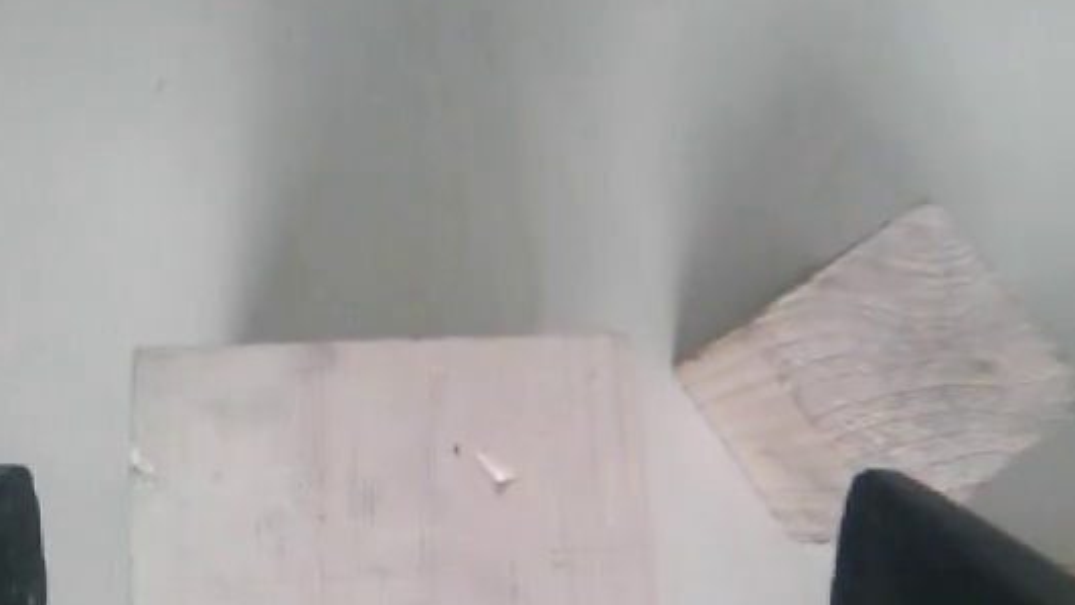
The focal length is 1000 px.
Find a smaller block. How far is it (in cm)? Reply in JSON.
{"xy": [877, 363], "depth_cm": 19.2}
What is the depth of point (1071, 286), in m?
0.25
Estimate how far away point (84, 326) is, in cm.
23.8
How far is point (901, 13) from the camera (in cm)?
26.8
